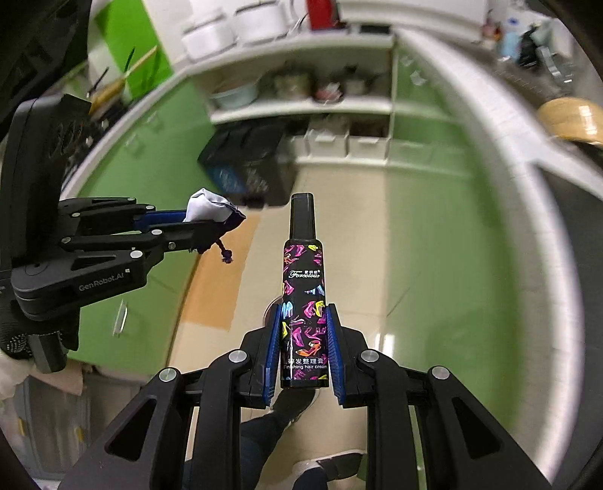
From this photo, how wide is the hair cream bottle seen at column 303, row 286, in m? About 0.02 metres across.
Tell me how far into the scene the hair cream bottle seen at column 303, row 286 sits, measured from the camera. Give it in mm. The camera is 118 millimetres from the hair cream bottle seen at column 303, row 286.
